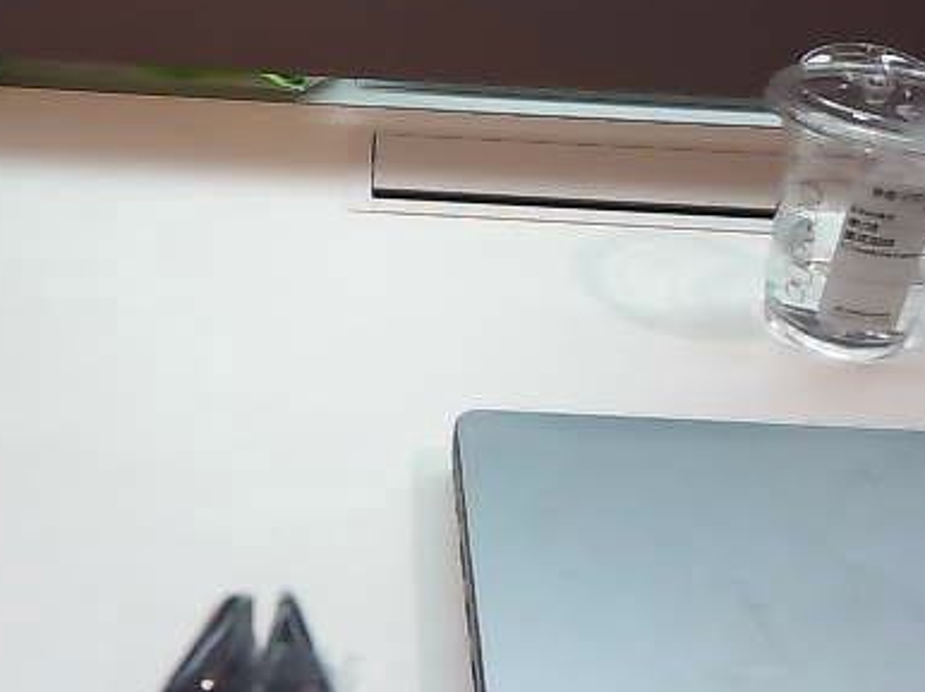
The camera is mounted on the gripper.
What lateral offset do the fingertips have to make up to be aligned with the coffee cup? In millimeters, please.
Right: 203 mm
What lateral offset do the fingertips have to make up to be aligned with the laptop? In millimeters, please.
Right: 125 mm
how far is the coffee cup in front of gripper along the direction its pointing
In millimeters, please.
About 302 mm
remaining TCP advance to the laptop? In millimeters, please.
About 154 mm
